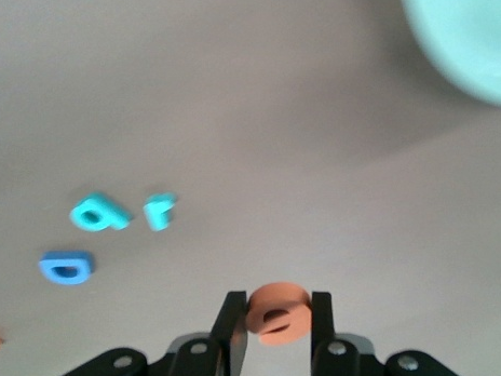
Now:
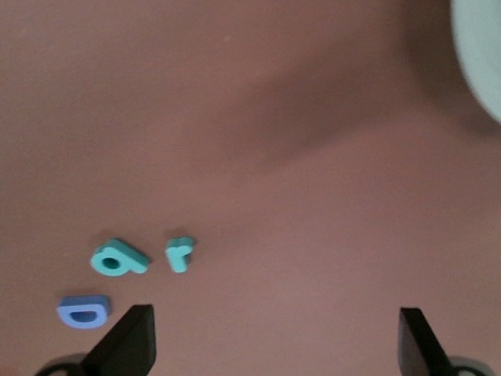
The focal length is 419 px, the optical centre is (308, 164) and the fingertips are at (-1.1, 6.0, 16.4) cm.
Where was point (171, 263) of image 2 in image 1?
[152, 220]
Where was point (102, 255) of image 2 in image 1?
[83, 208]
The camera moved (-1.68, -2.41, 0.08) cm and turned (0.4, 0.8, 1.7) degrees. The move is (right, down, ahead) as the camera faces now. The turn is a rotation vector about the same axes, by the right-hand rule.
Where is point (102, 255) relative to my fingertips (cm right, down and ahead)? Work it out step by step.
In image 1: (83, 208)
Lens distortion: small
With the camera's turn undone = (83, 208) rotated by (-0.4, -0.8, -1.7) degrees = (77, 218)
Shift in y = 218 - 255 = -37 px
Pixels from centre = 218 - 164 = 54 px
Depth = (focal length * move down - pixels from centre * move ahead) / shift = (419 * (-2.41) - 54 * 0.08) / (-37) = (-1009.79 - 4.32) / (-37) = -1014.11 / (-37) = 27.4 cm
Right of the camera = (x - centre x) * depth / focal length = (102 - 308) * 27.4 / 419 = -13.5 cm
Down from the camera = (y - centre y) * depth / focal length = (255 - 164) * 27.4 / 419 = 6.0 cm
Offset = (right, down, depth) - fingertips = (-13.5, 6.0, 27.4) - (-1.1, 6.0, 16.4) = (-12.4, 0.0, 11.0) cm
Between the fingers? no
